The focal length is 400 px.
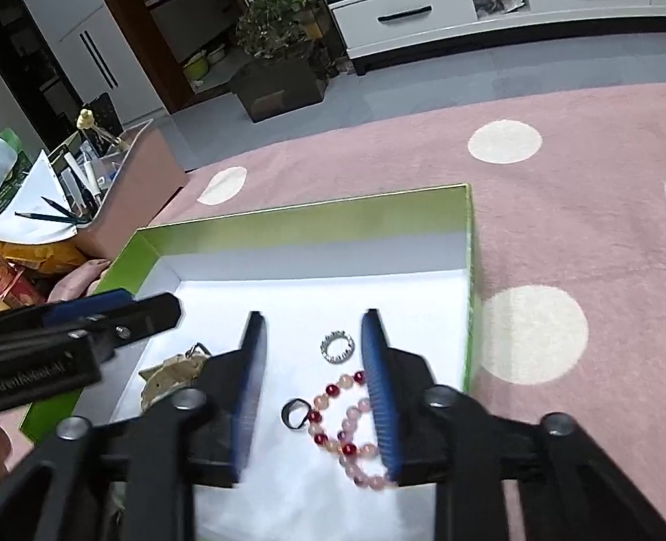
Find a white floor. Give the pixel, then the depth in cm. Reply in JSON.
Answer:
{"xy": [279, 318], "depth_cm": 29.6}

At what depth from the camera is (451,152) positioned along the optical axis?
0.351 metres

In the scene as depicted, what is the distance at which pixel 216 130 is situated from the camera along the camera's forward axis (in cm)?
187.5

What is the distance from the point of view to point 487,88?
4.093ft

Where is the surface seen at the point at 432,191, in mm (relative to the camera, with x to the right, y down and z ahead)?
(57, -44, 218)

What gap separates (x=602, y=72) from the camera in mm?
1069

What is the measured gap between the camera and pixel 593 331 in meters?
0.198

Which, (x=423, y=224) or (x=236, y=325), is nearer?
(x=423, y=224)

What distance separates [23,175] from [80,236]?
293 mm

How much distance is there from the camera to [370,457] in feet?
0.658

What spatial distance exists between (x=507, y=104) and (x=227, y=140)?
157.5 cm

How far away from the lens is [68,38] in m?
2.056

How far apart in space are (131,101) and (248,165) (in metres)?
2.613

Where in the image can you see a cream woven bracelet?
[172, 373]

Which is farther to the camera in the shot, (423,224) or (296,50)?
(296,50)

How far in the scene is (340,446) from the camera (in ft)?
0.685

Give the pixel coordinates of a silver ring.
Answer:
(336, 348)

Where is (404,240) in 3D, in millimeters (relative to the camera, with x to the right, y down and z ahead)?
(46, -18, 253)

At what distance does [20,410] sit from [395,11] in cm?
173.0

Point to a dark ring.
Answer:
[294, 413]

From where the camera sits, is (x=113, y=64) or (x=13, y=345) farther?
(x=113, y=64)
